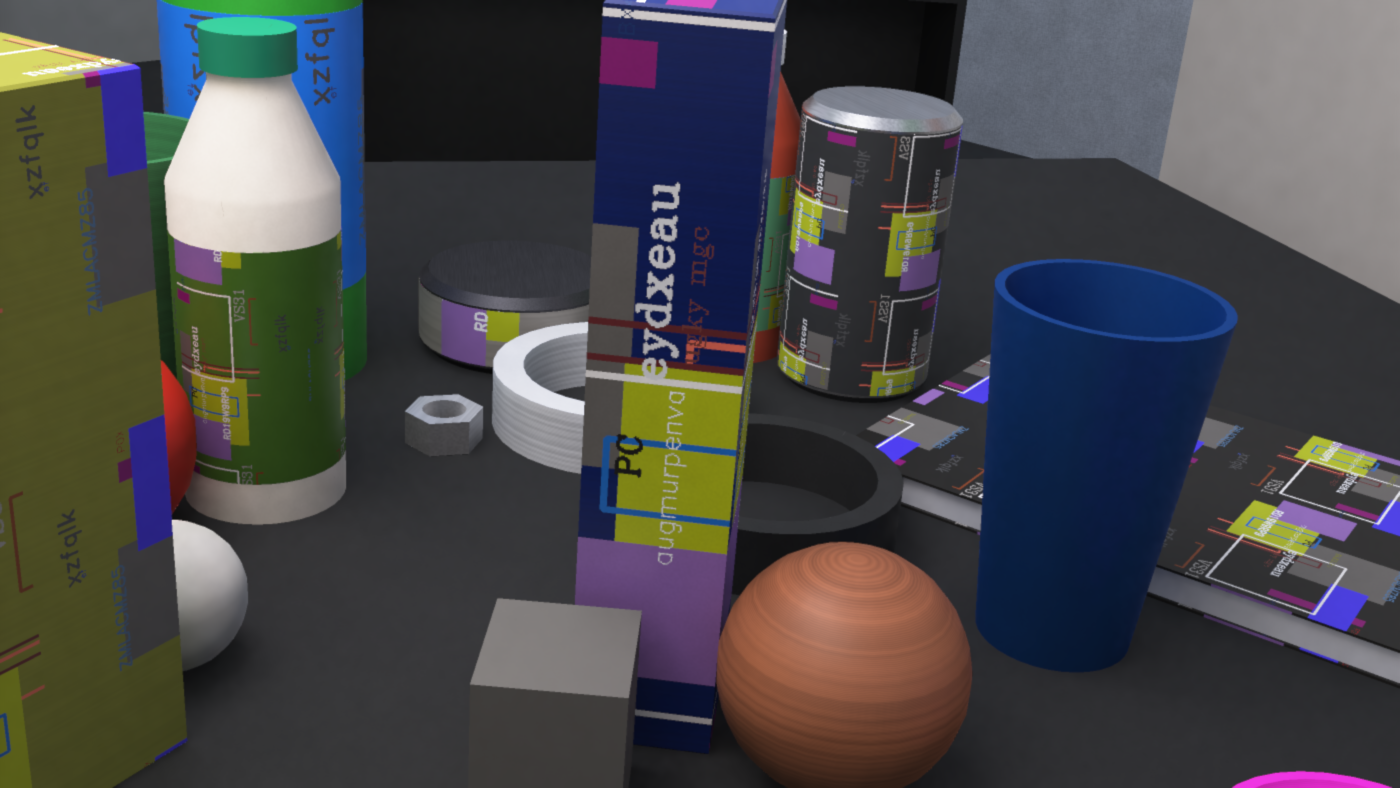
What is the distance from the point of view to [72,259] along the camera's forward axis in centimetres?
33.9

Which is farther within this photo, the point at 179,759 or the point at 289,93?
the point at 289,93

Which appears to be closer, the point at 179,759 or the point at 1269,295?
the point at 179,759

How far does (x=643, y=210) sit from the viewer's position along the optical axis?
1.199 ft

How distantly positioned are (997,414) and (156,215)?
0.283 m

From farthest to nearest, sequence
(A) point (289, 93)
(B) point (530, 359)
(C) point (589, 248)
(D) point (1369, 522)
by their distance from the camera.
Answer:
(C) point (589, 248), (B) point (530, 359), (D) point (1369, 522), (A) point (289, 93)

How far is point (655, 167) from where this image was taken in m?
0.361

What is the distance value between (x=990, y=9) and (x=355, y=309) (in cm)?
321.4

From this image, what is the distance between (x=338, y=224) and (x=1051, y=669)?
0.269 meters

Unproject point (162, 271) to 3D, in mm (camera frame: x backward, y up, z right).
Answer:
(-527, 42, -183)

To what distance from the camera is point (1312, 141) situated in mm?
965

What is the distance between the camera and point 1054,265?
48.0 centimetres

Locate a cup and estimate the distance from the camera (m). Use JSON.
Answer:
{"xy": [1087, 450], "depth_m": 0.439}

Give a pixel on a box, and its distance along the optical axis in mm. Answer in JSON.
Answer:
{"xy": [674, 333], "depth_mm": 377}

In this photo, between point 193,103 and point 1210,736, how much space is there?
416mm

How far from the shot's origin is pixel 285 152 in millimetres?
484

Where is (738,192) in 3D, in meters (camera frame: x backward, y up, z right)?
(-0.361, 0.047, 0.009)

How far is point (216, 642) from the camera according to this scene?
0.430 meters

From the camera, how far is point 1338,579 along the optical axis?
51.6 cm
